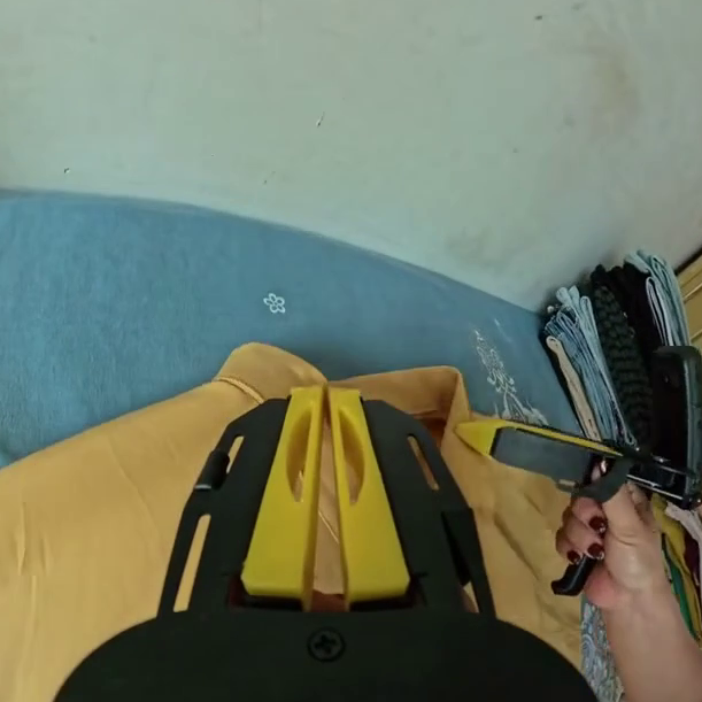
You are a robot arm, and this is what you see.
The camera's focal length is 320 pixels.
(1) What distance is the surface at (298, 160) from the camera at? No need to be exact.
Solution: Estimated at 15 inches.
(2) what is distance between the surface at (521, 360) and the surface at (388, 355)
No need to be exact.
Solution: That's roughly 17 inches.
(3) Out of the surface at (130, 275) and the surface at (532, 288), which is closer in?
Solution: I'd say the surface at (130, 275).
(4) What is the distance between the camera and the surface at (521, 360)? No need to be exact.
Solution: 26 inches or so.
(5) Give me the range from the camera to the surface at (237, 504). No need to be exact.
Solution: Maybe 3 inches.
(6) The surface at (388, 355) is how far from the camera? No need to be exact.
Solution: Roughly 15 inches from the viewpoint.
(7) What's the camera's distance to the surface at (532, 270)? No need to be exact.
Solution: Roughly 29 inches from the viewpoint.
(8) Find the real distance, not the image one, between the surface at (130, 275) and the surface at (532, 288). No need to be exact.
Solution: Estimated: 36 inches.
